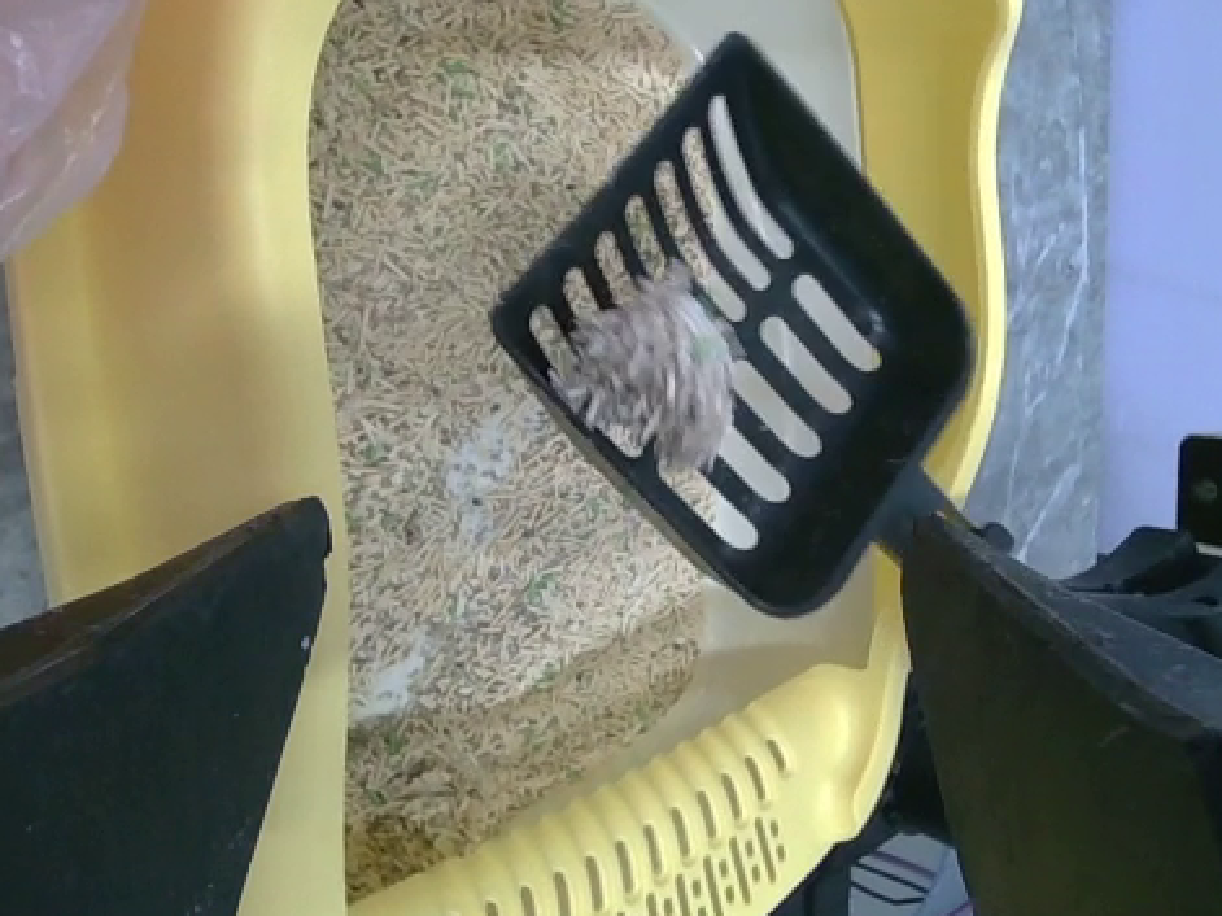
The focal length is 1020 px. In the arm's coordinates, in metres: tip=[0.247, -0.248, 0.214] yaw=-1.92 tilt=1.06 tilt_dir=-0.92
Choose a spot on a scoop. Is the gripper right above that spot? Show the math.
Scoop: pixel (738, 195)
Where the gripper would land: (172, 442)
Error right in the image ≈ 0.091 m
Error up in the image ≈ 0.065 m
Image right, in the arm's axes = (cos(yaw), sin(yaw)) = (cos(-1.92), sin(-1.92)) = (-0.342, -0.940)
Image up, in the arm's axes = (-sin(yaw), cos(yaw)) = (0.940, -0.342)
Move = error right * image right + error up * image up = 0.091 * (-0.342, -0.940) + 0.065 * (0.940, -0.342) = (0.030, -0.108) m
Goal = tip + move = (0.247, -0.248) + (0.030, -0.108) = (0.277, -0.356) m
Distance to move = sqrt(0.030^2 + (-0.108)^2) = 0.112 m
Lined up (within 0.02 m)? 0.112 >= 0.02, so no
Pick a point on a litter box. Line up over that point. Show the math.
Litter box: pixel (167, 302)
Where the gripper would land: (172, 442)
Error right in the image ≈ -0.033 m
Error up in the image ≈ 0.035 m
Image right, in the arm's axes = (cos(yaw), sin(yaw)) = (cos(-1.92), sin(-1.92)) = (-0.342, -0.940)
Image up, in the arm's axes = (-sin(yaw), cos(yaw)) = (0.940, -0.342)
Move = error right * image right + error up * image up = -0.033 * (-0.342, -0.940) + 0.035 * (0.940, -0.342) = (0.044, 0.019) m
Goal = tip + move = (0.247, -0.248) + (0.044, 0.019) = (0.291, -0.229) m
Distance to move = sqrt(0.044^2 + 0.019^2) = 0.048 m
Lined up already (within 0.02 m)? 0.048 >= 0.02, so no
